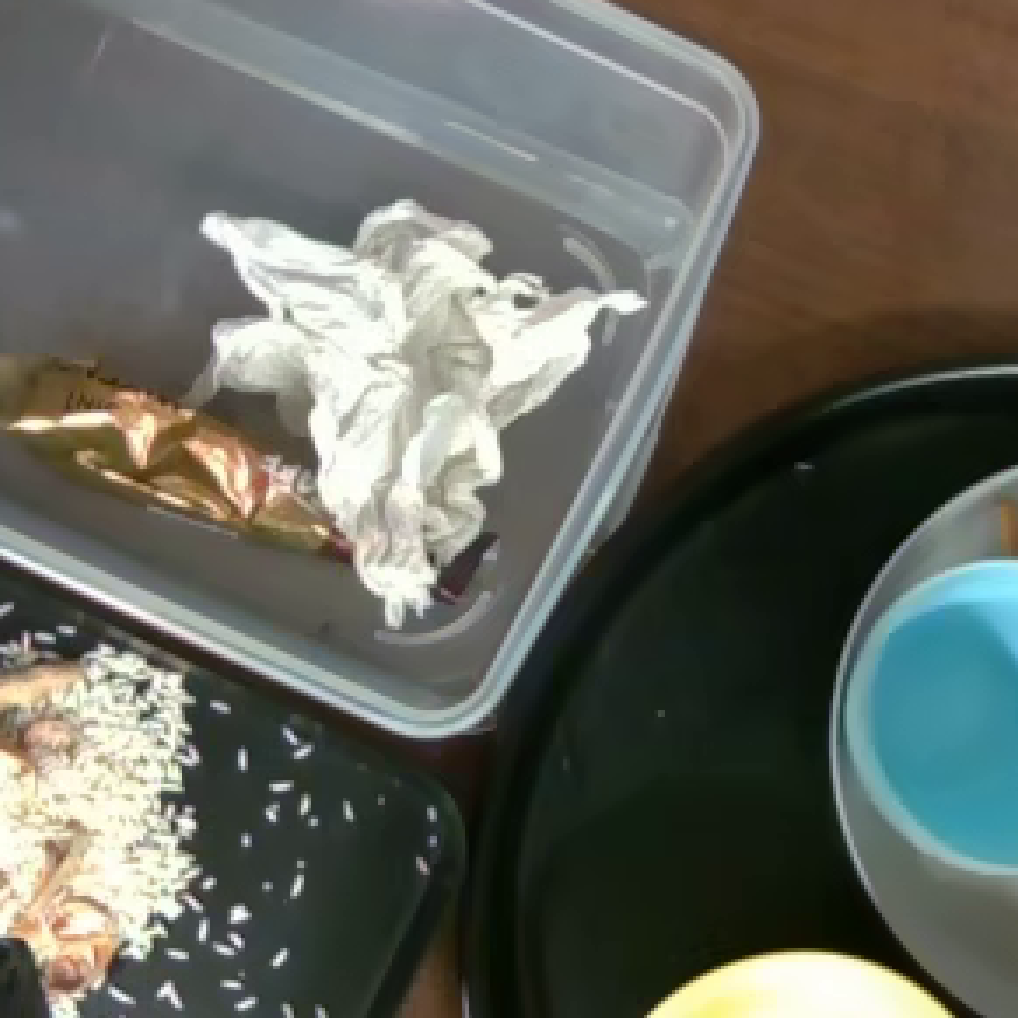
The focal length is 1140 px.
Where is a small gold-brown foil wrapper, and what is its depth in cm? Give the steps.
Pixel: (145, 449)
Endpoints: (141, 498), (181, 408)
Size in the image = √((181 − 141)² + (498 − 408)²) = 98 px
Real size ≈ 3.1 cm
Distance from the camera = focal length × real size / size in the image = 1140 × 3.1 / 98 = 36.1 cm
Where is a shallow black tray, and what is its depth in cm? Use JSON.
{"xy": [659, 848], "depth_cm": 36.1}
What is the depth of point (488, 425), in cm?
33.8
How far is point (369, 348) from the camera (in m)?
0.33
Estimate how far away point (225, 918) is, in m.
0.35
